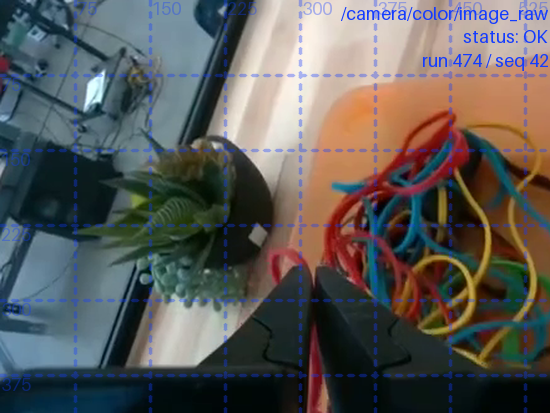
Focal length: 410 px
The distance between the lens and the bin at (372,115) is 0.7 ft.
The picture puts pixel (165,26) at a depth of 9.5 ft.
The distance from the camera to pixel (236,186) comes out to 0.9 ft.
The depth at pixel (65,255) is 9.0 ft.
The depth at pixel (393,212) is 0.6 ft.
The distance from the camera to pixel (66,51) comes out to 12.2 ft.
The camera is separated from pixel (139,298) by 1.3 ft.
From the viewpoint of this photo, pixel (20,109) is 10.9 ft away.
